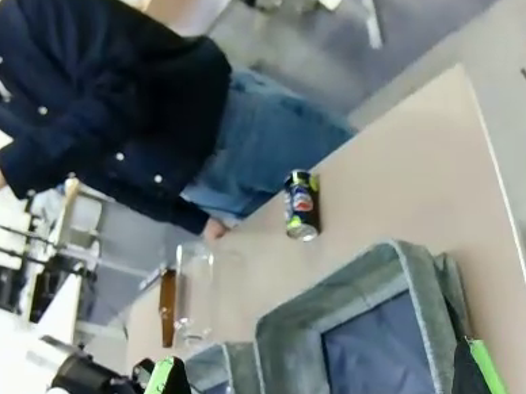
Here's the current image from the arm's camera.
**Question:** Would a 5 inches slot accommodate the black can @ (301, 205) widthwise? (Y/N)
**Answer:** Y

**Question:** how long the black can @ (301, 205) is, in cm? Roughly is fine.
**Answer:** I'd say 12 centimetres.

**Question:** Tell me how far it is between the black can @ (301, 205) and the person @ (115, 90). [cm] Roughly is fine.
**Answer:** Looks like 36 centimetres.

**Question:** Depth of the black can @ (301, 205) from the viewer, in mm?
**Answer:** Its depth is about 809 millimetres.

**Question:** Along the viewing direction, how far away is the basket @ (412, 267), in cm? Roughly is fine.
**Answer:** Looks like 51 centimetres.

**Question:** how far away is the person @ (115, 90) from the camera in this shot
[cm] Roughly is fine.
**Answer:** It's about 72 centimetres away.

